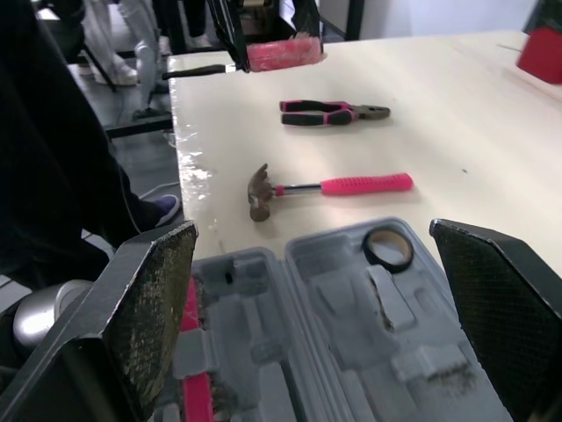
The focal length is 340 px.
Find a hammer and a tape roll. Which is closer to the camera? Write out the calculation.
Hammer: at (262, 191), depth ≈ 35.8 cm
Tape roll: at (385, 235), depth ≈ 30.8 cm
Compare the depths: 30.8 < 35.8
Closer to the camera: tape roll
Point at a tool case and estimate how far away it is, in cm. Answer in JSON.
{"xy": [297, 345], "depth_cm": 23.9}
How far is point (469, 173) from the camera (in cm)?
39.6
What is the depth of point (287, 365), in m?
0.233
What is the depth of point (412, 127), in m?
0.467
